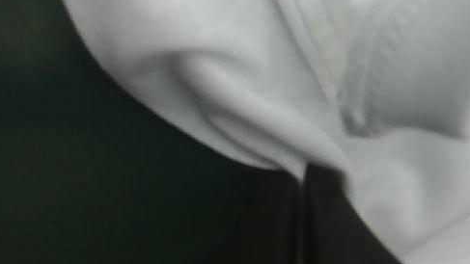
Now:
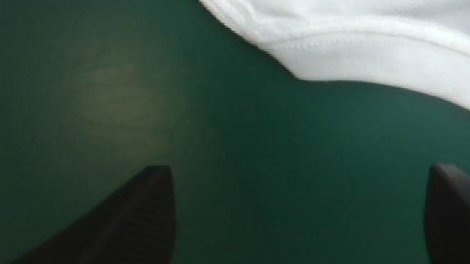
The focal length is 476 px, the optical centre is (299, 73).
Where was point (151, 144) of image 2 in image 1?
out of view
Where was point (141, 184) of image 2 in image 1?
on the gripper
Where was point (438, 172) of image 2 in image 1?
on the gripper
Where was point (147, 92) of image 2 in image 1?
out of view
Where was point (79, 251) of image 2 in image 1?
on the gripper
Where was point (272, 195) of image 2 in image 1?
out of view
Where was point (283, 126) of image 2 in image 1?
out of view
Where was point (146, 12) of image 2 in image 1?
out of view
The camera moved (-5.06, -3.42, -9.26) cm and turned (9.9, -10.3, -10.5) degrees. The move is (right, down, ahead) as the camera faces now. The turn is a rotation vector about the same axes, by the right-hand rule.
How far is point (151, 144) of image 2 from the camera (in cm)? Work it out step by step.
In image 1: out of view, so can't triangulate
Depth: about 18.8 cm
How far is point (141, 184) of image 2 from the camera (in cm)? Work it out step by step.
In image 1: it moves with the camera, so can't triangulate
Depth: about 10.3 cm
